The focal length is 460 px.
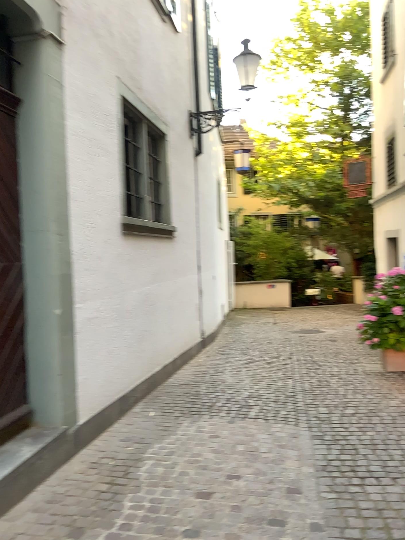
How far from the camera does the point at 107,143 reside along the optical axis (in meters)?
4.22

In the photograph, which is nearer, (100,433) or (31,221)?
(31,221)

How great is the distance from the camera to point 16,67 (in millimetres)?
3093

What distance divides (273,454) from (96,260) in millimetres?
2081

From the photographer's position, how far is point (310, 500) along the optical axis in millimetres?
2660

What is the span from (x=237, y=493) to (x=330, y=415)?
168cm

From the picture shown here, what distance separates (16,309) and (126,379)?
67.3 inches

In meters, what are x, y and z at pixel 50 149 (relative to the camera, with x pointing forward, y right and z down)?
(3.19, -1.05, -0.83)

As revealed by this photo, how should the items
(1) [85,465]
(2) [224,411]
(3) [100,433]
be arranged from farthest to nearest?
(2) [224,411] > (3) [100,433] > (1) [85,465]

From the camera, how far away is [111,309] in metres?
4.23

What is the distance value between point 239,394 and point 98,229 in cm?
225

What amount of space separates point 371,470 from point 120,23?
4577mm

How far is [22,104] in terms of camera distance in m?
3.09

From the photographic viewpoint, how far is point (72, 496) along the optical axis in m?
2.69

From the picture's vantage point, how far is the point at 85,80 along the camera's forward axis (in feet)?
12.4

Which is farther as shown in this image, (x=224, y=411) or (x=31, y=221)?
(x=224, y=411)

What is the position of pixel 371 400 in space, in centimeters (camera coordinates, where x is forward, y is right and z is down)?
(454, 165, 128)

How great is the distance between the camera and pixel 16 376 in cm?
312

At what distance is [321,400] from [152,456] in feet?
6.68

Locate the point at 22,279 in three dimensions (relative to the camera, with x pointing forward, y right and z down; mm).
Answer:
(3177, -1234, 65)

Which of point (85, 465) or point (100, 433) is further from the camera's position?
point (100, 433)

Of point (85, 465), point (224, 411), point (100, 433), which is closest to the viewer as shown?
point (85, 465)

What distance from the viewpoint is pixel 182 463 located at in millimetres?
3138
